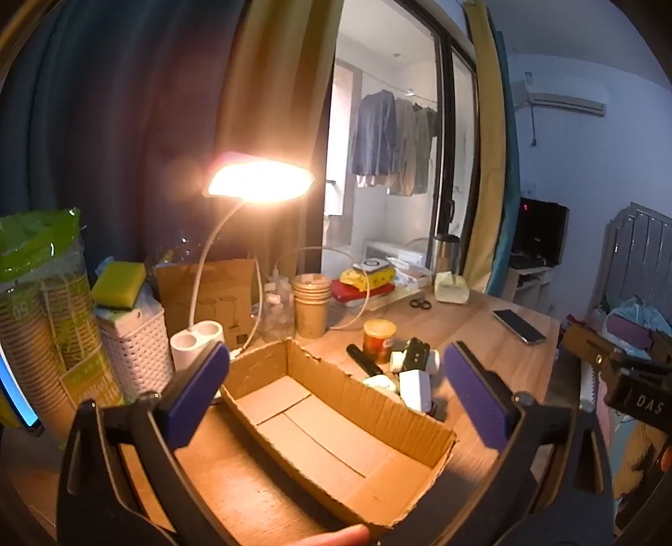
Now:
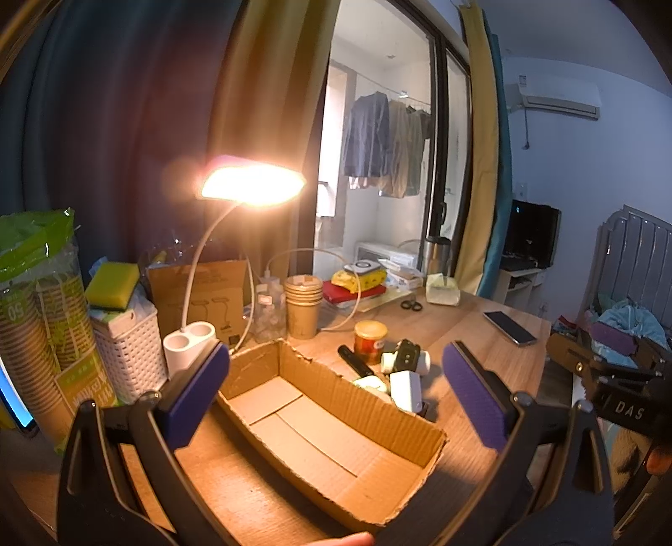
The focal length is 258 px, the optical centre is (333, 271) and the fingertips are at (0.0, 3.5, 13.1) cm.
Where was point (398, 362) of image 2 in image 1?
[408, 361]
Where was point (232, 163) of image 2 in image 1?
[240, 159]
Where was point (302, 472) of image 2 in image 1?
[310, 473]
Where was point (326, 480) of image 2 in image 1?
[334, 481]
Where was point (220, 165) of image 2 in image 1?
[227, 162]
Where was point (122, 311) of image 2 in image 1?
[129, 310]
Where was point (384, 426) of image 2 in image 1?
[393, 426]
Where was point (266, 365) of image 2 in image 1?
[274, 364]
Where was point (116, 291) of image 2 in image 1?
[123, 290]
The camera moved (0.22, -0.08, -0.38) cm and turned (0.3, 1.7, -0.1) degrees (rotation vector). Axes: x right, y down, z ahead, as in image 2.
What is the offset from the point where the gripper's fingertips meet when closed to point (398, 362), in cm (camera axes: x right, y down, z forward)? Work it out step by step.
Same point in image 1: (408, 361)
Lens distortion: small
Without the rotation = (408, 361) rotated by (-0.3, -1.7, 0.1) degrees = (400, 362)
Disparity in x = 400 - 398 = 2 px, too small to triangulate
Depth ≈ 35.4 cm
Right of the camera ≈ 9.5 cm
Down from the camera ≈ 13.4 cm
Offset = (right, down, depth) - fingertips = (9.5, 13.4, 35.4) - (0.0, 3.5, 13.1) = (9.5, 9.9, 22.3) cm
Between the fingers? no
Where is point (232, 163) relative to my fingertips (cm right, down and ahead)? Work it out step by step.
Same point in image 1: (240, 159)
Lens distortion: too large to triangulate
Depth ≈ 17.8 cm
Right of the camera ≈ -7.9 cm
Down from the camera ≈ -8.4 cm
Offset = (right, down, depth) - fingertips = (-7.9, -8.4, 17.8) - (0.0, 3.5, 13.1) = (-7.9, -11.9, 4.7) cm
Between the fingers? no
